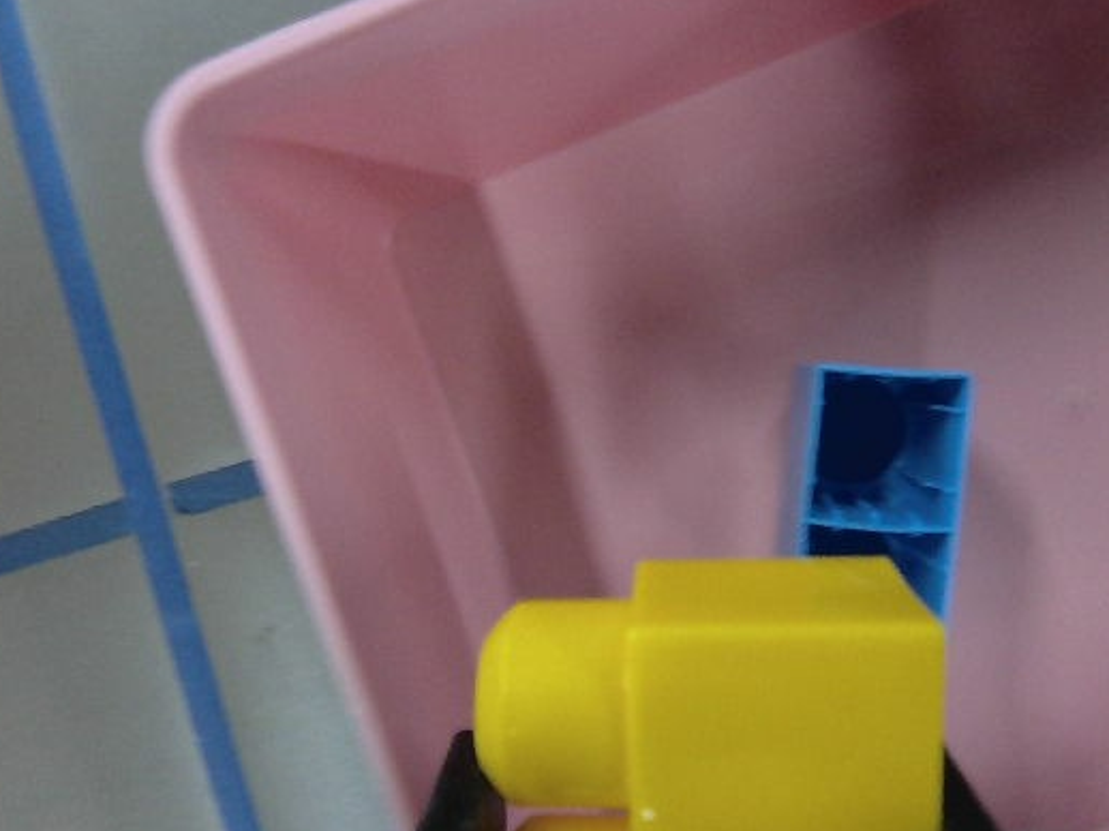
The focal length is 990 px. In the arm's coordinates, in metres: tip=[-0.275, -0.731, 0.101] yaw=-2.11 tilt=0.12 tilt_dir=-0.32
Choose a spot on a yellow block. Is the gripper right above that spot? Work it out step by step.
Yellow block: at (756, 716)
Spot straight below the gripper: (701, 765)
Offset right in the picture ≈ 0.007 m
Offset up in the picture ≈ 0.018 m
Picture right, in the arm's axes = (cos(yaw), sin(yaw)) = (cos(-2.11), sin(-2.11)) = (-0.513, -0.858)
Picture up, in the arm's axes = (-sin(yaw), cos(yaw)) = (0.858, -0.513)
Move = offset right · picture right + offset up · picture up = 0.007 · (-0.513, -0.858) + 0.018 · (0.858, -0.513) = (0.012, -0.015) m
New position = tip + move = (-0.275, -0.731) + (0.012, -0.015) = (-0.263, -0.746) m
Distance to move = √(0.012² + (-0.015)²) = 0.019 m
Lined up (within 0.02 m)? 0.019 < 0.02, so yes
